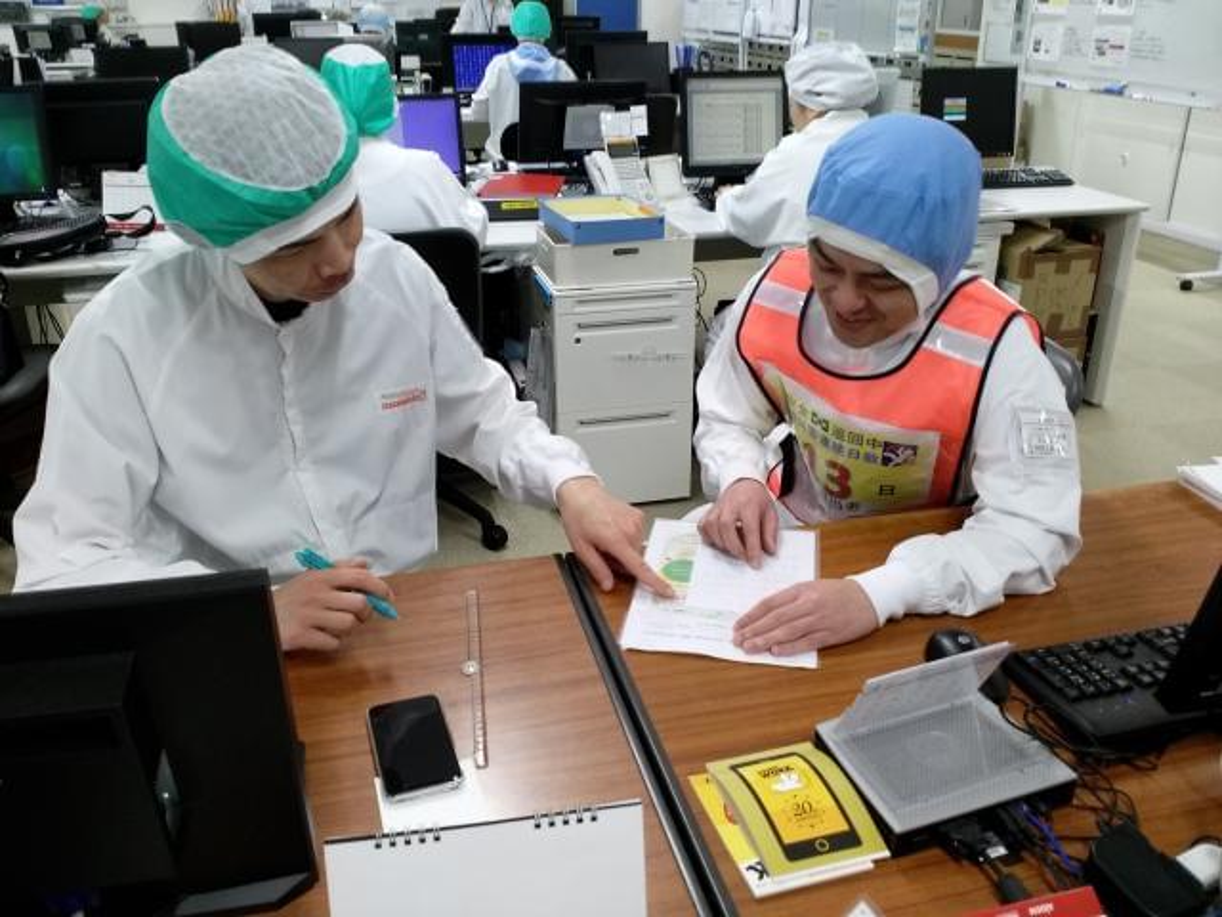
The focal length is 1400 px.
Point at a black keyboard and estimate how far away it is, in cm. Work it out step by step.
Position in the image: (1106, 686)
Edges: (1007, 673), (1205, 715)
Size in pixels = √((1205 − 1007)² + (715 − 673)²) = 202 px
Actual size ≈ 21.3 cm
Depth = focal length × actual size ÷ size in pixels = 1400 × 21.3 ÷ 202 = 147.6 cm
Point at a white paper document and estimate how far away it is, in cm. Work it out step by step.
Position in the image: (713, 595)
Edges: (629, 612), (816, 572)
Size in pixels = √((816 − 629)² + (612 − 572)²) = 191 px
Actual size ≈ 22.5 cm
Depth = focal length × actual size ÷ size in pixels = 1400 × 22.5 ÷ 191 = 164.9 cm
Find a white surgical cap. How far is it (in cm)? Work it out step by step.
Position in the image: (251, 153)
Edges: (147, 157), (356, 148)
Size in pixels = √((356 − 147)² + (157 − 148)²) = 209 px
Actual size ≈ 22.0 cm
Depth = focal length × actual size ÷ size in pixels = 1400 × 22.0 ÷ 209 = 147.4 cm
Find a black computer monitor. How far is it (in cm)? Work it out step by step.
Position in the image: (568, 117)
Edges: (518, 140), (644, 85)
Size in pixels = √((644 − 518)² + (140 − 85)²) = 137 px
Actual size ≈ 38.1 cm
Depth = focal length × actual size ÷ size in pixels = 1400 × 38.1 ÷ 137 = 389.3 cm
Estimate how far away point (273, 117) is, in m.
1.478
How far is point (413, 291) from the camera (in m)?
1.823
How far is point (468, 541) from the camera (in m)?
3.197
